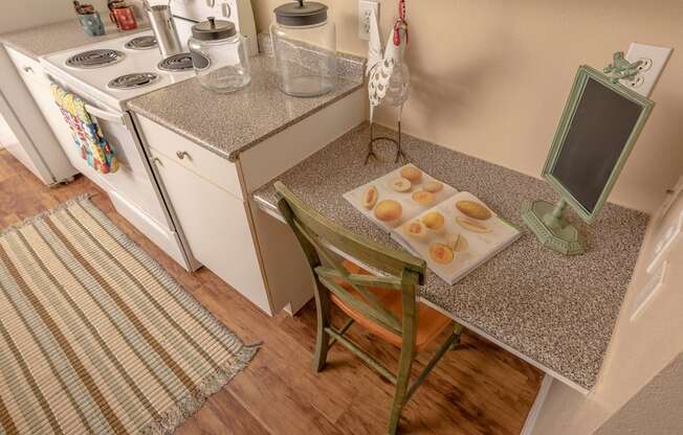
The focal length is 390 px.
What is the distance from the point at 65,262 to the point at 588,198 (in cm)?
224

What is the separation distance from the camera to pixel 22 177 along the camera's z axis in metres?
2.54

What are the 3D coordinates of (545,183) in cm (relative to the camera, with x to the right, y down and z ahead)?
(60, -10, 114)

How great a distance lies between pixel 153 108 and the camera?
4.18 feet

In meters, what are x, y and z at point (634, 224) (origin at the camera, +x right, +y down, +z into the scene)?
(0.75, 0.02, 0.99)

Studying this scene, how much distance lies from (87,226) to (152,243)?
1.43 feet

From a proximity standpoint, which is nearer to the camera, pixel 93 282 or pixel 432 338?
pixel 432 338

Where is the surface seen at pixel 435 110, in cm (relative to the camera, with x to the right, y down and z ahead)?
(31, -35, 128)

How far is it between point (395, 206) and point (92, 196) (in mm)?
2135

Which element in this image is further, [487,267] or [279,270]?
[279,270]

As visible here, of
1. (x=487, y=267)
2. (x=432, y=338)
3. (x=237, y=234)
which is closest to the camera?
(x=487, y=267)

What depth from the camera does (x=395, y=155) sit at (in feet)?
4.24

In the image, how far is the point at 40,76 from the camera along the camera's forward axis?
1.79m

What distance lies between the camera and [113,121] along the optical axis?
1373mm

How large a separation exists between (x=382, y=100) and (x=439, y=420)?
1.10 meters

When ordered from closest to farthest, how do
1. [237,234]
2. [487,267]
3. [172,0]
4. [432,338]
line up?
[487,267] < [432,338] < [237,234] < [172,0]

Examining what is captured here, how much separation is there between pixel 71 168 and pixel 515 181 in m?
2.59

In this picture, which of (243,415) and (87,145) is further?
(87,145)

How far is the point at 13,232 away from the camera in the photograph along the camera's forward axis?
212 cm

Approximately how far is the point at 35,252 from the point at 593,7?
2.53m

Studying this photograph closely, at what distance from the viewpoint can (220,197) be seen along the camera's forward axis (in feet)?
4.16

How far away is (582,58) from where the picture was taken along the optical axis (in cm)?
94

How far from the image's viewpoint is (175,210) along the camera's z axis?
5.27 feet
